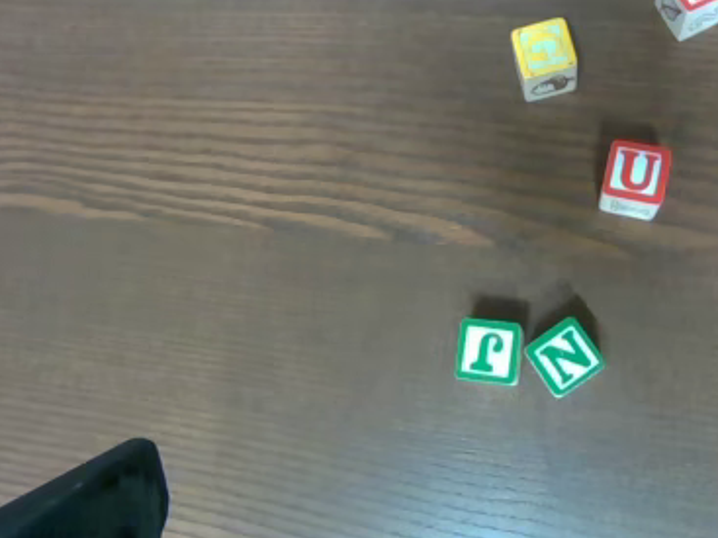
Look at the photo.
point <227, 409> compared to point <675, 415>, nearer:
point <675, 415>
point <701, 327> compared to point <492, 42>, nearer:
point <701, 327>
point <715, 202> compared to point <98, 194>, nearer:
point <715, 202>
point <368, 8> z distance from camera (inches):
15.7
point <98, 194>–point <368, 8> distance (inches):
8.2
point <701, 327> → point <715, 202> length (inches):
2.7
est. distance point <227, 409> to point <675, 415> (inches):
9.6
